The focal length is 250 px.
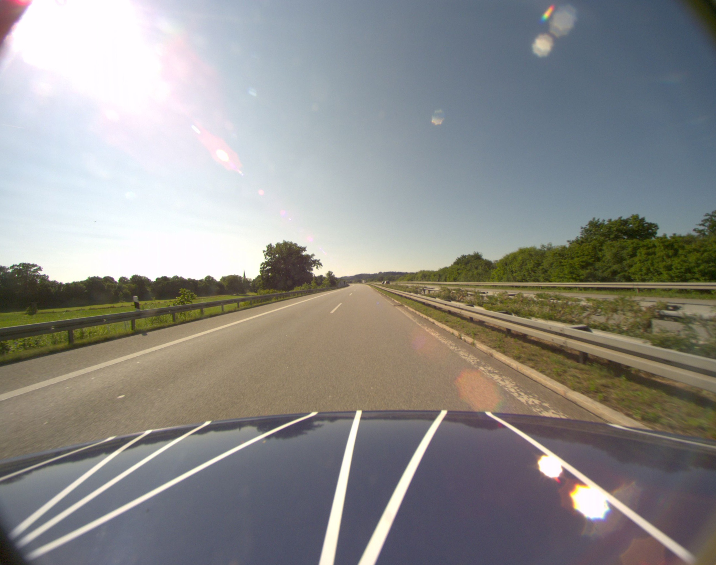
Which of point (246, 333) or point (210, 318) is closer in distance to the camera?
point (246, 333)

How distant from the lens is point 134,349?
6906 mm

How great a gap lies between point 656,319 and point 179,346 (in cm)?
1044

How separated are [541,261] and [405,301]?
19.4 metres

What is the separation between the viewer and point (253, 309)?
17176mm

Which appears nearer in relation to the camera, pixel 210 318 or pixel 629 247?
pixel 210 318

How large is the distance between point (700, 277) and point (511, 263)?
18364mm

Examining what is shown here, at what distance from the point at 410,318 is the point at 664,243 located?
704 inches

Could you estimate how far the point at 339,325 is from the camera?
9.89 m

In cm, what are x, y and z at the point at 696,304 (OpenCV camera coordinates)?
(1417, 82, 1056)

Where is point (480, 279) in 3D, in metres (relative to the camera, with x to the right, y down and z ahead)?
(19.83, -0.88, 41.05)

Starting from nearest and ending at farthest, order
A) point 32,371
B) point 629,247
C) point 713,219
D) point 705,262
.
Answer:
point 32,371
point 705,262
point 629,247
point 713,219

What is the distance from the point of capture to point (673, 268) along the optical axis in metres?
14.7

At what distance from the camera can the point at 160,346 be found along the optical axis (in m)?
7.24

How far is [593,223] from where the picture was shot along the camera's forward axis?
3398 cm

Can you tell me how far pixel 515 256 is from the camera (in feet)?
104

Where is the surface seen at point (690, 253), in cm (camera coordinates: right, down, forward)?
(1933, -186, 1468)

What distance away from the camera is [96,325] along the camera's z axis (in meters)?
7.76

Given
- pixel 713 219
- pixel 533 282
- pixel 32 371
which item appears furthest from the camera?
pixel 713 219

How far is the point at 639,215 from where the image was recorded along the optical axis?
3111 centimetres

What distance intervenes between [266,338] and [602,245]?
27620 mm

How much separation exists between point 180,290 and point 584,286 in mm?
33136

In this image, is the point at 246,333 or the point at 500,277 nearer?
the point at 246,333
